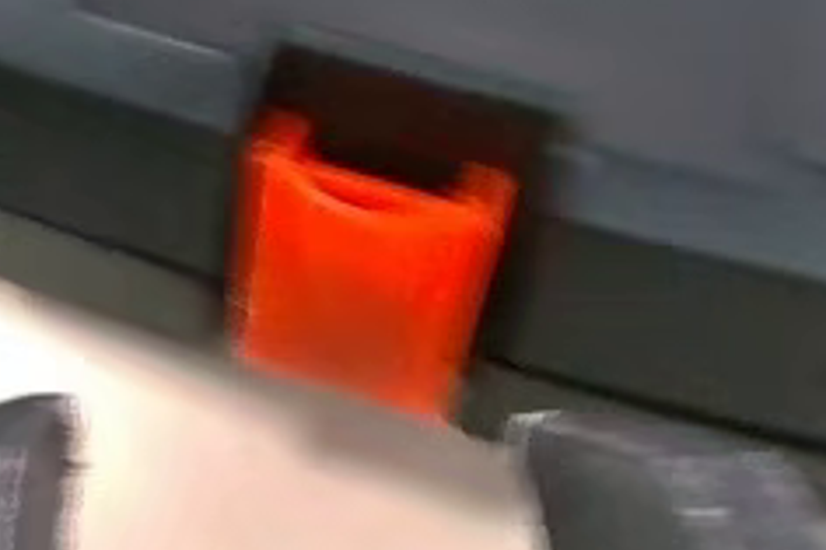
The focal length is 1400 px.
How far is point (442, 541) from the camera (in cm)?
19.2
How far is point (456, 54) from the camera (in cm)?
15.9
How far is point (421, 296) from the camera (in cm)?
16.2
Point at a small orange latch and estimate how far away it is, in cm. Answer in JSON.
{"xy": [369, 271], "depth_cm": 16.2}
